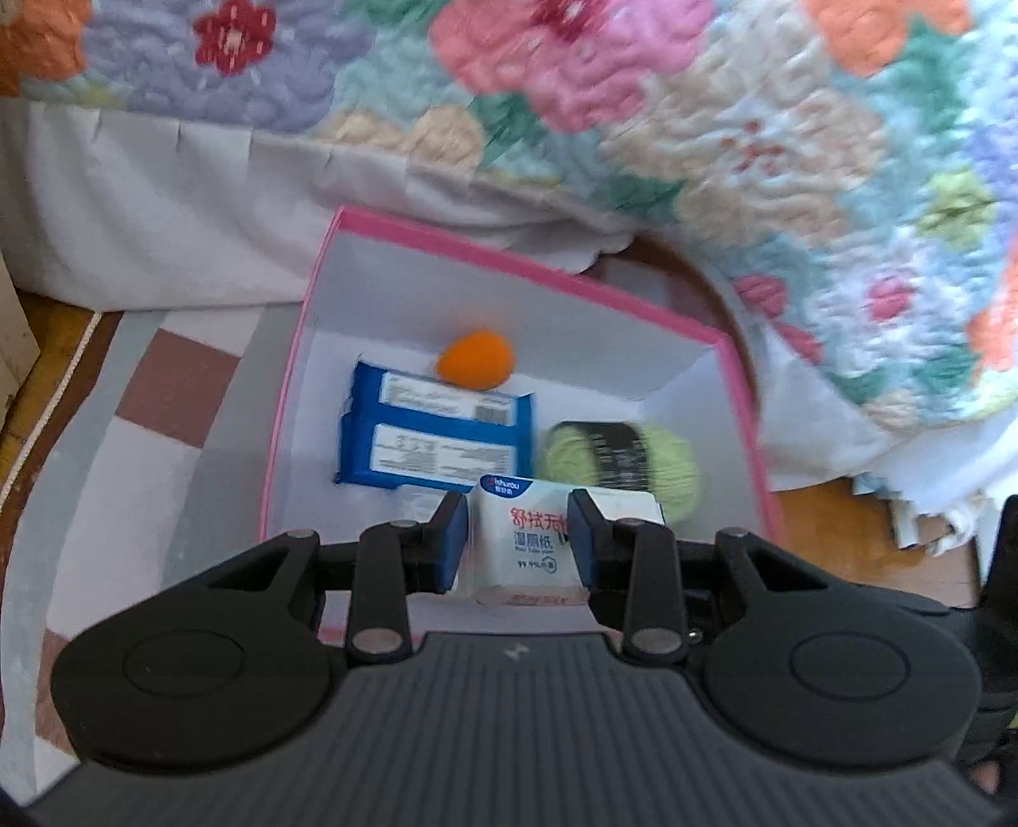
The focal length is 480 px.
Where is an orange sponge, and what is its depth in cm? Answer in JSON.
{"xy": [478, 360], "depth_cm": 29.6}
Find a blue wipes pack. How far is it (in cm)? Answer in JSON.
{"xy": [408, 429], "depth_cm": 27.9}
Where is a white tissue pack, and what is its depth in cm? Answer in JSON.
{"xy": [517, 558], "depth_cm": 14.1}
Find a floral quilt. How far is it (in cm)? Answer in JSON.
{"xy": [825, 153], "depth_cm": 19.6}
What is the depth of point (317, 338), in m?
0.295
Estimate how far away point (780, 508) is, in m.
0.463
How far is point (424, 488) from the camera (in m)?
0.267
